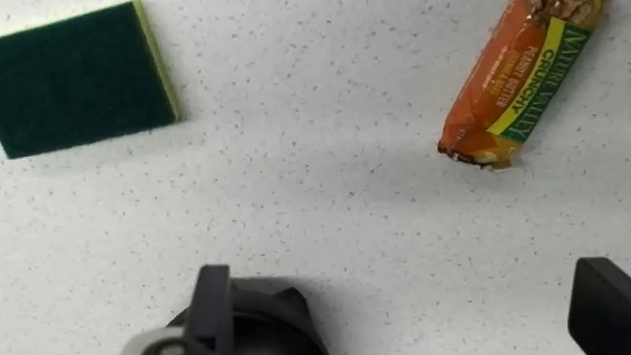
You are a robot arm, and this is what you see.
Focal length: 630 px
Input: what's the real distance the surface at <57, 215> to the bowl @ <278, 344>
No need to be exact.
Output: Somewhere around 17 centimetres.
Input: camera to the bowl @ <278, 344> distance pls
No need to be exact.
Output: 40 centimetres from the camera.
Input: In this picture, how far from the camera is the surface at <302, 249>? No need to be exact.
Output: I'd estimate 43 centimetres.
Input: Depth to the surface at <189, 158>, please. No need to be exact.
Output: That's 40 centimetres.
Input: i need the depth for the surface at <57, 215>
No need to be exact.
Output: The surface at <57, 215> sits about 42 centimetres away.
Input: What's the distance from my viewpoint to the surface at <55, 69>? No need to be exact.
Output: Roughly 35 centimetres from the viewpoint.
